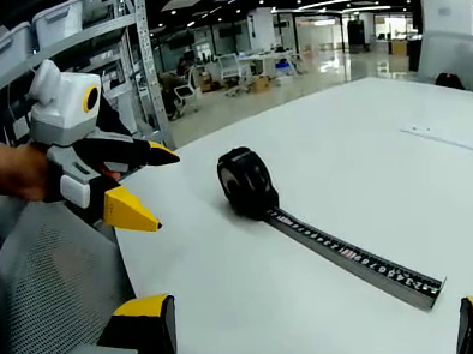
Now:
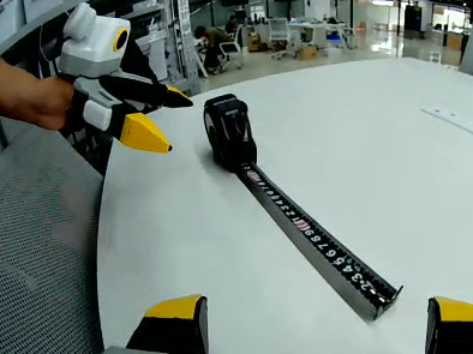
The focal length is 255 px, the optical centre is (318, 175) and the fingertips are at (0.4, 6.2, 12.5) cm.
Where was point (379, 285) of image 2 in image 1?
[427, 282]
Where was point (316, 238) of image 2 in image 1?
[365, 261]
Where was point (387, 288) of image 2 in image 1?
[434, 282]
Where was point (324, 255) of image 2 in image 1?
[378, 272]
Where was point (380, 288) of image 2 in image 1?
[429, 284]
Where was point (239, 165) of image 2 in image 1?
[265, 212]
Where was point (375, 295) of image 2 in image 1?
[427, 290]
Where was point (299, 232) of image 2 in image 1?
[349, 260]
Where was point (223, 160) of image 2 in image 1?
[248, 211]
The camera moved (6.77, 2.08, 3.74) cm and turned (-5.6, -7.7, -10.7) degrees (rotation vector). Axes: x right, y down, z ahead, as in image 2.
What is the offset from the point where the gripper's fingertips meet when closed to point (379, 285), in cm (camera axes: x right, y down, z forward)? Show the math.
Same point in image 1: (427, 282)
Lens distortion: too large to triangulate
Depth ≈ 17.0 cm
Right of the camera ≈ 4.5 cm
Down from the camera ≈ 8.0 cm
From the fingertips = (right, down, depth) − fingertips = (4.5, 8.0, 17.0) − (0.4, 6.2, 12.5) = (4.1, 1.8, 4.5) cm
Between the fingers? no
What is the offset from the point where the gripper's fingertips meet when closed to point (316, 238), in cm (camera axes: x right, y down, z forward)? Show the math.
Same point in image 1: (365, 261)
Lens distortion: small
With the camera's turn undone = (365, 261) rotated by (5.6, 7.7, 10.7) degrees = (385, 247)
Disparity in x = 385 − 316 = 69 px
Pixels from centre = 385 − 318 = 67 px
Depth = (focal length × move right − pixels from centre × move ahead) ÷ disparity = (255 × 6.77 − 67 × 3.74) ÷ 69 = (1726.35 − 250.58) ÷ 69 = 1475.77 ÷ 69 = 21.4 cm
Right of the camera = (x − centre x) × depth ÷ focal length = (316 − 318) × 21.4 ÷ 255 = -0.2 cm
Down from the camera = (y − centre y) × depth ÷ focal length = (238 − 175) × 21.4 ÷ 255 = 5.3 cm
From the fingertips = (right, down, depth) − fingertips = (-0.2, 5.3, 21.4) − (0.4, 6.2, 12.5) = (-0.6, -0.9, 8.9) cm
Between the fingers? no
